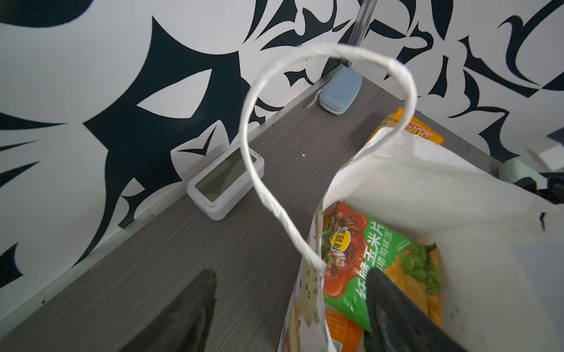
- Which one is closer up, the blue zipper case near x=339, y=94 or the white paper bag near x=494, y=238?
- the white paper bag
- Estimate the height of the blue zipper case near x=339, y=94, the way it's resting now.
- ~4.1 cm
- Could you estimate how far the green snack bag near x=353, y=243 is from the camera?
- ~22.4 cm
